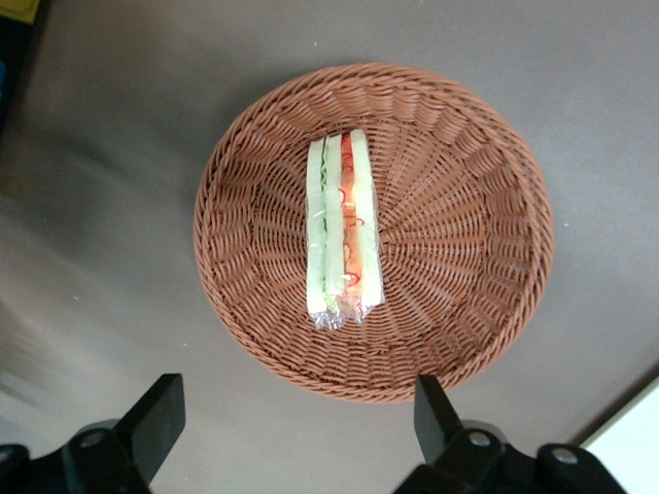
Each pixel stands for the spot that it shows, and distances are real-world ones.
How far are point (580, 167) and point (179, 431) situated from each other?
35.3 cm

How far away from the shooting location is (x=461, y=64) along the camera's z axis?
32.1cm

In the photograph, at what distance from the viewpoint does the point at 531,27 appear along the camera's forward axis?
30.5 cm

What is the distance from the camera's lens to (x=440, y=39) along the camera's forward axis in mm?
317

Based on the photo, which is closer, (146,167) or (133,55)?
(133,55)

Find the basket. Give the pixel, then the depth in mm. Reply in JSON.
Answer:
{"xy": [474, 206], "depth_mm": 344}

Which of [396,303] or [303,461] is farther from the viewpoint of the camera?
[303,461]

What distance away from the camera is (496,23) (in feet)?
1.010

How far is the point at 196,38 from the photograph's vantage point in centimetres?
34.3

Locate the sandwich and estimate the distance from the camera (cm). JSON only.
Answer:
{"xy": [342, 232], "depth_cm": 28.3}

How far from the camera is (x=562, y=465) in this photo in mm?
92

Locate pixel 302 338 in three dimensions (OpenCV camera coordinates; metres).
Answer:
(-0.030, 0.087, 0.404)

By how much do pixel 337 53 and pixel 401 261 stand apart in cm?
18.8

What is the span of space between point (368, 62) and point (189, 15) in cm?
15.7

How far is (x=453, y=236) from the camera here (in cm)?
35.3

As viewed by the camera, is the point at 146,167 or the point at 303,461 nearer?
the point at 146,167

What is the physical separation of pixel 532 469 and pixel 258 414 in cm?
42.8

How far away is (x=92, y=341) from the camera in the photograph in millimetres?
475

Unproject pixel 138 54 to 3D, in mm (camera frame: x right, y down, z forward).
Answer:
(-173, -177, 354)
